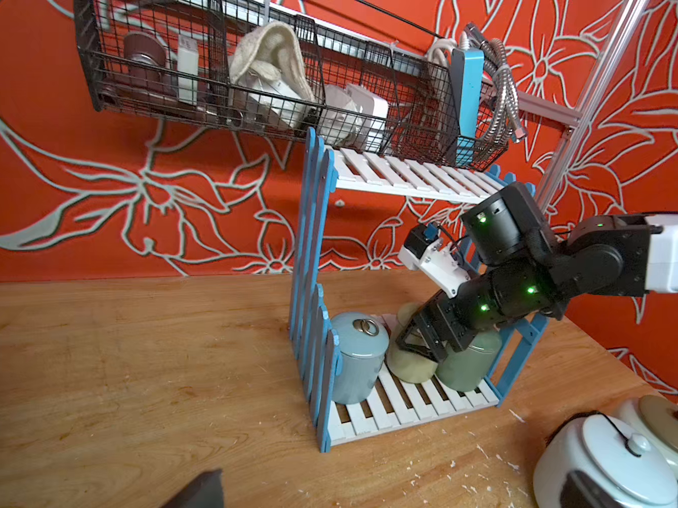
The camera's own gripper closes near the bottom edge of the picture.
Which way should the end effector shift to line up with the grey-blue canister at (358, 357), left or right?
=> Left for the grey-blue canister at (358, 357).
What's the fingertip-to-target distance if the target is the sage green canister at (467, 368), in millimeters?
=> It's 419mm.
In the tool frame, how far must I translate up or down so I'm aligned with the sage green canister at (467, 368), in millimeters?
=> The gripper should go 226mm down.
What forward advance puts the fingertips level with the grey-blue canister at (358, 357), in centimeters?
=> Something like 26.4cm.
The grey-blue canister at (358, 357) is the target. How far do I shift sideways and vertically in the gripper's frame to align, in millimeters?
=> It's 34mm left and 156mm down in the gripper's frame.
